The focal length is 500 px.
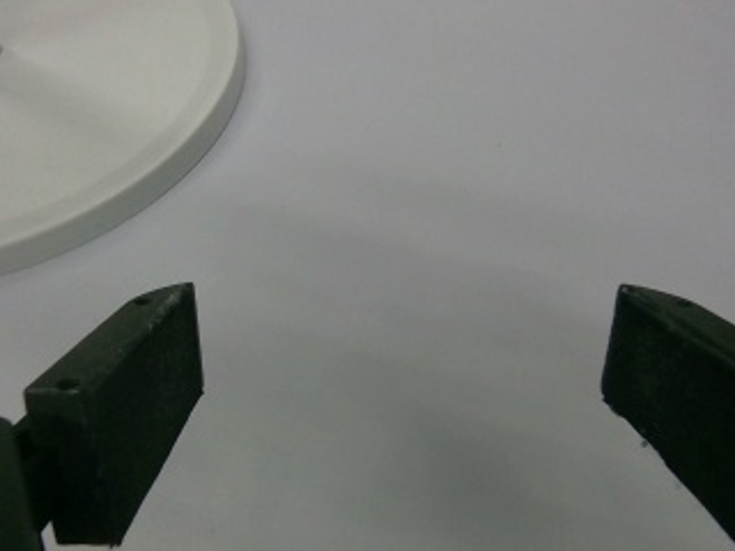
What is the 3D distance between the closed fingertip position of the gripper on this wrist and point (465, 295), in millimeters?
50

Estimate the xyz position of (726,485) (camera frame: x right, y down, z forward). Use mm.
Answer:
(50, 29, 70)

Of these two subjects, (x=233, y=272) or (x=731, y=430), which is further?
(x=233, y=272)

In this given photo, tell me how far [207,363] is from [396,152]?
0.336ft

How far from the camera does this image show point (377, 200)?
17.5 cm

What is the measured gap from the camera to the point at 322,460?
5.00 inches

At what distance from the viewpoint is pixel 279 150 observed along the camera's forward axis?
0.185 metres

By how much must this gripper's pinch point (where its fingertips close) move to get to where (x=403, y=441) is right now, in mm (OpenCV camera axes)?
(3, 37, 18)

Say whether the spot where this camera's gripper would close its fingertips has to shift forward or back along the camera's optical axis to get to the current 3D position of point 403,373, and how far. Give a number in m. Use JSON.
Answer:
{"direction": "forward", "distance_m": 0.028}

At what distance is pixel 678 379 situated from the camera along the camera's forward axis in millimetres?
78

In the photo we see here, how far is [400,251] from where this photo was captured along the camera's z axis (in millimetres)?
164

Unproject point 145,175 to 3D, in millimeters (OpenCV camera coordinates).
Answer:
(-73, -33, 163)

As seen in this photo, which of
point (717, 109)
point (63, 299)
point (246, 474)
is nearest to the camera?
point (246, 474)

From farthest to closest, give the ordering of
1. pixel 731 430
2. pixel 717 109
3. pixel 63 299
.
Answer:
pixel 717 109 → pixel 63 299 → pixel 731 430

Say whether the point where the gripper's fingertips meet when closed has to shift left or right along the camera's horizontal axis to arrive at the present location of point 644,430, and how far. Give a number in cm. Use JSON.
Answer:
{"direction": "right", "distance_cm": 4.1}

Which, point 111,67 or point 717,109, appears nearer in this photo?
point 111,67

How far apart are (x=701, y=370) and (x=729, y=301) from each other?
4.36 inches

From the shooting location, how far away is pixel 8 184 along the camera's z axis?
6.25 inches

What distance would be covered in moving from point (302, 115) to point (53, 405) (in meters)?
0.157

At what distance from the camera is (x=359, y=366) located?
0.141m

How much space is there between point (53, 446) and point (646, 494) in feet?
0.437

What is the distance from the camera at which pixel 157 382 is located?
0.261 ft

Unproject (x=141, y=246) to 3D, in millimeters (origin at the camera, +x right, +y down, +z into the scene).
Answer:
(-73, -9, 159)

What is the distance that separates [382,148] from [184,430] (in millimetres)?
119

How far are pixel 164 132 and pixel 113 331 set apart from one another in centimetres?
12.0

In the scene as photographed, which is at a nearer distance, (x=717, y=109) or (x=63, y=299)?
(x=63, y=299)

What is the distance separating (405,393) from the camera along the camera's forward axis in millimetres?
138
